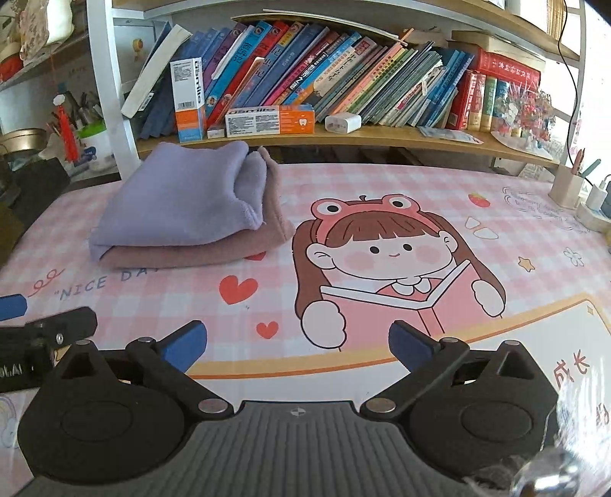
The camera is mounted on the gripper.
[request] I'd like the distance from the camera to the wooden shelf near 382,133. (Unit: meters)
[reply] About 0.442 m
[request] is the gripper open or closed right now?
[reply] the gripper is open, with its two fingers spread apart.
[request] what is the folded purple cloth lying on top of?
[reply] it's lying on a brownish-pink folded cloth on the table.
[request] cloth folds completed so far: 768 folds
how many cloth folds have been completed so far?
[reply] 768 folds have been completed so far.
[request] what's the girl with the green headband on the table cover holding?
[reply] her headband is pink, and she's holding a book
